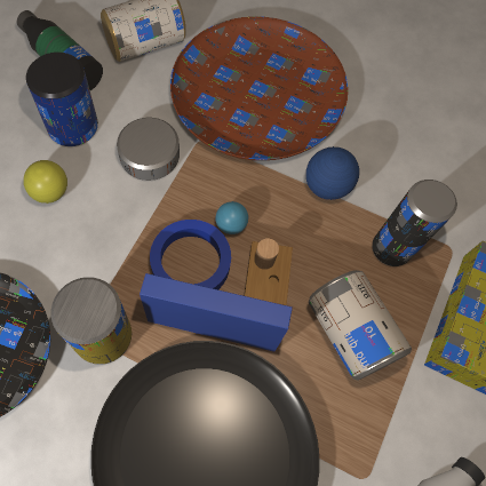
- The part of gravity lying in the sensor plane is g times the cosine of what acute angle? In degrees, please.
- Roughly 65°
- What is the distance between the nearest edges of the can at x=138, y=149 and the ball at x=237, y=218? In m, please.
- Roughly 0.093 metres
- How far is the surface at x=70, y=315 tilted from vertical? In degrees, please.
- Roughly 90°
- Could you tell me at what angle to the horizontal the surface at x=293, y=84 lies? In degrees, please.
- Roughly 0°
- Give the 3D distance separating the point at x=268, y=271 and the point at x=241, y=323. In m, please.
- Roughly 0.116 metres
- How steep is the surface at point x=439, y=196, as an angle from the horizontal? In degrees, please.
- Roughly 0°
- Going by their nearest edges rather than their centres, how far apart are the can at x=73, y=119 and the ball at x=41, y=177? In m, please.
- Roughly 0.046 metres
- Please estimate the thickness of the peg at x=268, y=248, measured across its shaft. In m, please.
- Roughly 0.026 metres
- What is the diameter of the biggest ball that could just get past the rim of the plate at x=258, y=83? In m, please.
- Roughly 0.252 metres
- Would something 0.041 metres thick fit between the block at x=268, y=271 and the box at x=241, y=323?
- No
